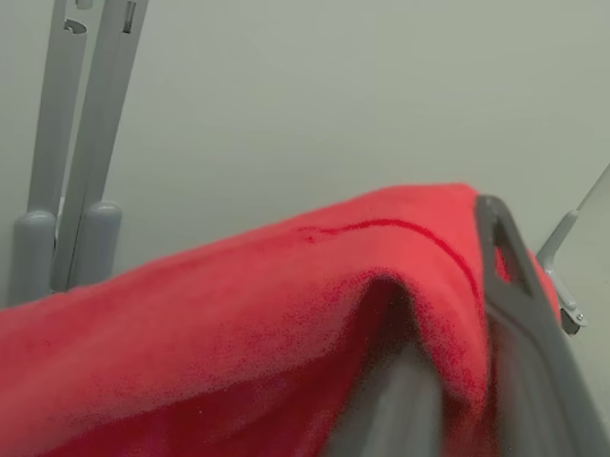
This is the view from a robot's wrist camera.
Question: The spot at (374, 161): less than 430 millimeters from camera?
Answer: nope

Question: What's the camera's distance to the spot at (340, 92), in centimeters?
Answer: 77.3 centimeters

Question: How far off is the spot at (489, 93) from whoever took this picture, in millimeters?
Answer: 911 millimeters

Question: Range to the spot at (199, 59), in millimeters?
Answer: 656 millimeters

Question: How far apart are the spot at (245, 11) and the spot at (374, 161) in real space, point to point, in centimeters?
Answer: 34.8 centimeters

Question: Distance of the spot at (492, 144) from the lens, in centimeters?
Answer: 101.5 centimeters

